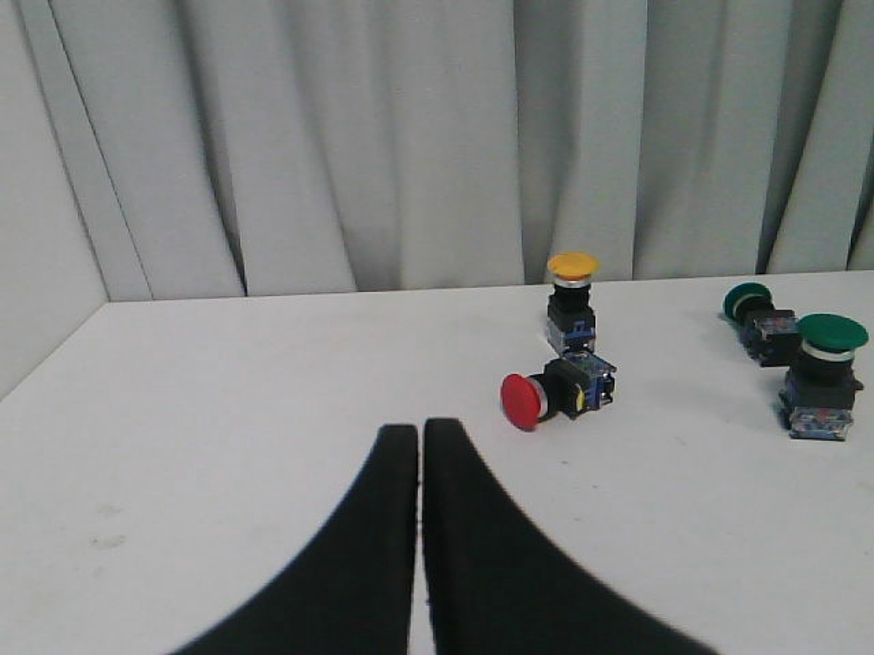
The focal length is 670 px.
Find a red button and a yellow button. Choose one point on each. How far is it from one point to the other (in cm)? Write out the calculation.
Red button: pixel (520, 399), depth ~ 45.2 cm
Yellow button: pixel (571, 266), depth ~ 52.0 cm
Difference in the image plane ~ 10.4 cm
Depth difference = 52.0 - 45.2 = 6.8 cm
Total distance = sqrt(difference in the image plane**2 + depth difference**2) = sqrt(10.4**2 + 6.8**2) = 12.4 cm
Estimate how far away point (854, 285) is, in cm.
62.2
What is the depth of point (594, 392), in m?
0.469
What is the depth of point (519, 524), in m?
0.084
